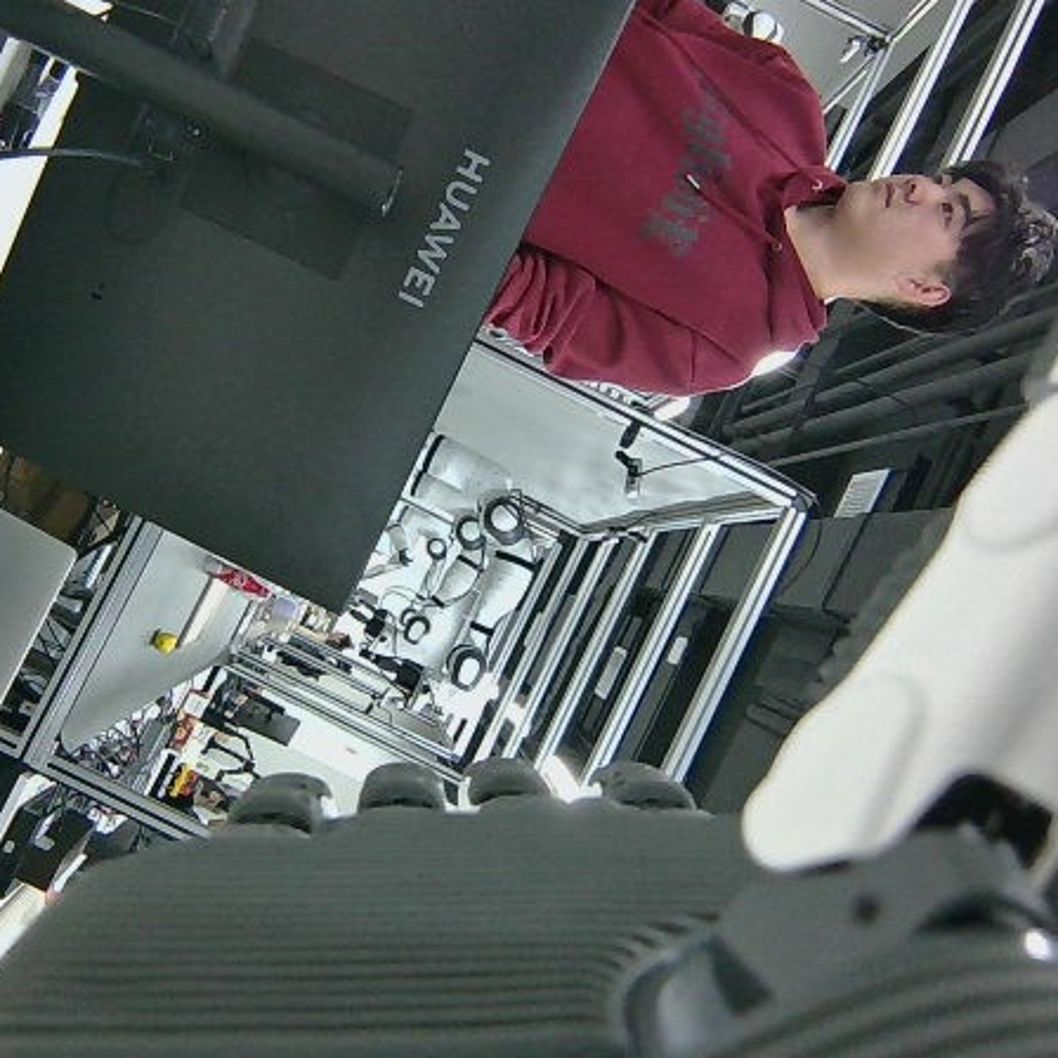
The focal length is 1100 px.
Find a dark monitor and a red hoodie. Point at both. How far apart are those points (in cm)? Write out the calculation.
Dark monitor: at (223, 348), depth ≈ 74.3 cm
Red hoodie: at (652, 279), depth ≈ 143.5 cm
Difference across the image ≈ 48.2 cm
Depth difference = 143.5 − 74.3 = 69.2 cm
Total distance = √(difference across the image² + depth difference²) = √(48.2² + 69.2²) = 84.3 cm
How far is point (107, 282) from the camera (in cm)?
75.0
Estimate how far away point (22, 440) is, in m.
0.772
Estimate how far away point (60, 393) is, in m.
0.763
